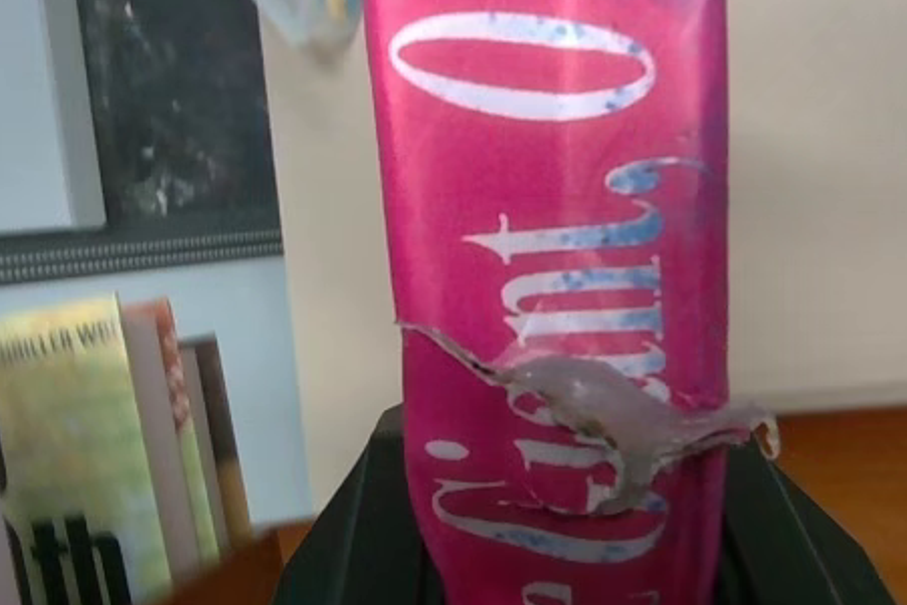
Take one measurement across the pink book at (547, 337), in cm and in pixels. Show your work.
True size: about 2.4 cm
Opposite edges: (406, 338), (724, 336)
Size in pixels = sqrt((724 - 406)^2 + (338 - 336)^2) = 318 px
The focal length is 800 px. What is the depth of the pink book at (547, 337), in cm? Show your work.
Distance from the camera = focal length * true size / size in pixels = 800 * 2.4 / 318 = 6.0 cm
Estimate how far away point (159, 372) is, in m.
0.256
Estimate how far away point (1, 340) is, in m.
0.237
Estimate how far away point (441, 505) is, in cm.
6.1
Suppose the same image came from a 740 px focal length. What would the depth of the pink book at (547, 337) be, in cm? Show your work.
Distance from the camera = focal length * true size / size in pixels = 740 * 2.4 / 318 = 5.6 cm
